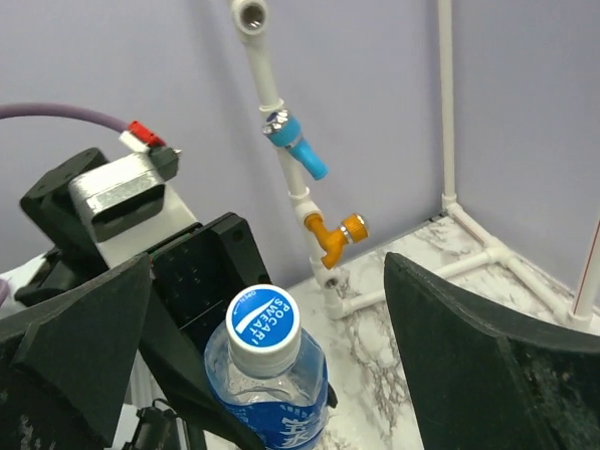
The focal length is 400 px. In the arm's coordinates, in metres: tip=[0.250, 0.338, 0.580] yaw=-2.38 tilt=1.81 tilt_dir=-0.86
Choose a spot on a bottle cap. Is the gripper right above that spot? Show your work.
Bottle cap: at (263, 316)
Spot straight below the gripper: (277, 295)
Error right in the picture: about -0.005 m
Error up in the picture: about -0.009 m
Picture right, in the arm's axes = (cos(yaw), sin(yaw)) = (cos(-2.38), sin(-2.38)) = (-0.724, -0.690)
Picture up, in the arm's axes = (-sin(yaw), cos(yaw)) = (0.690, -0.724)
Move = error right * picture right + error up * picture up = -0.005 * (-0.724, -0.690) + (-0.009) * (0.690, -0.724) = (-0.003, 0.010) m
Goal = tip + move = (0.250, 0.338) + (-0.003, 0.010) = (0.247, 0.348) m
Distance to move = sqrt((-0.003)^2 + 0.010^2) = 0.010 m
Lined up (within 0.02 m)? 0.010 < 0.02, so yes
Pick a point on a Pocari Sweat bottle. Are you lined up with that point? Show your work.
Pocari Sweat bottle: at (265, 367)
Spot straight below the gripper: (277, 295)
Error right in the picture: about -0.009 m
Error up in the picture: about -0.019 m
Picture right, in the arm's axes = (cos(yaw), sin(yaw)) = (cos(-2.38), sin(-2.38)) = (-0.724, -0.690)
Picture up, in the arm's axes = (-sin(yaw), cos(yaw)) = (0.690, -0.724)
Move = error right * picture right + error up * picture up = -0.009 * (-0.724, -0.690) + (-0.019) * (0.690, -0.724) = (-0.007, 0.020) m
Goal = tip + move = (0.250, 0.338) + (-0.007, 0.020) = (0.243, 0.358) m
Distance to move = sqrt((-0.007)^2 + 0.020^2) = 0.021 m
Lined up (within 0.02 m)? 0.021 >= 0.02, so no
